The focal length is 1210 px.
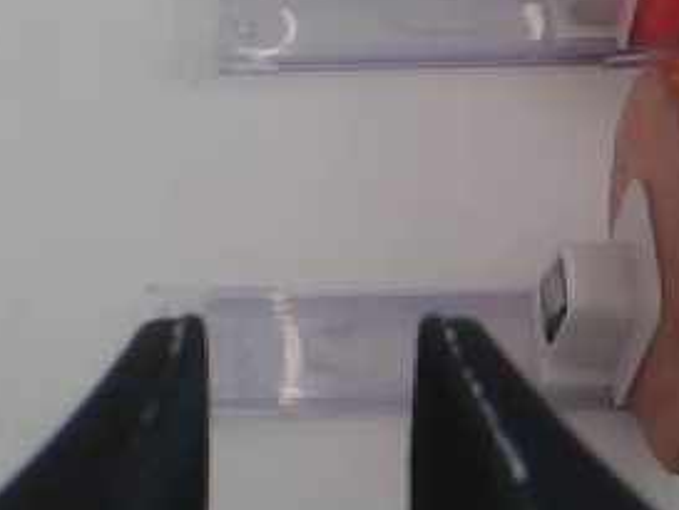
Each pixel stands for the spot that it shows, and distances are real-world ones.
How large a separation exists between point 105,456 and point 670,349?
0.674ft

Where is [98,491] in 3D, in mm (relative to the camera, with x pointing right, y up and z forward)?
(-17, -16, 86)

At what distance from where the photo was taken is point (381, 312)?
0.34 m

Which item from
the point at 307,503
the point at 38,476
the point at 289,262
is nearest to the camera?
the point at 38,476

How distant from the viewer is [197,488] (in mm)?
117

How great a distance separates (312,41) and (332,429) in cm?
12.9

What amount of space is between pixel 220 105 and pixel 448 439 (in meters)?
0.29

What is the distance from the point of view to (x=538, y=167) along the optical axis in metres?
0.36

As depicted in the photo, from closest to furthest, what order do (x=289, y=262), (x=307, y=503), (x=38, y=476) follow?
(x=38, y=476) → (x=307, y=503) → (x=289, y=262)

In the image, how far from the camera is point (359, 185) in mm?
363

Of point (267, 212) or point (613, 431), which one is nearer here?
point (613, 431)

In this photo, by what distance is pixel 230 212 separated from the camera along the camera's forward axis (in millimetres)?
358

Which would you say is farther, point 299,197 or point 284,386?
point 299,197

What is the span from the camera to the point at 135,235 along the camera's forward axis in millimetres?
355

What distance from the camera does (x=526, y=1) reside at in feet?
1.29

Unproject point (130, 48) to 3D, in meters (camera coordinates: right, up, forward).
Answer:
(-0.068, 0.066, 0.388)

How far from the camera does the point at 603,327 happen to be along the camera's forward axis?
0.988 ft

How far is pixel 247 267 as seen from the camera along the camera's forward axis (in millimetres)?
350

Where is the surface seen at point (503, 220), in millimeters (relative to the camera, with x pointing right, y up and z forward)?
(48, 10, 357)

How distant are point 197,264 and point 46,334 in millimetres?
46

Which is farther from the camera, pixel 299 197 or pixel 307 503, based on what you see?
pixel 299 197

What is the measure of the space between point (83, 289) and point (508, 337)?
0.390 feet
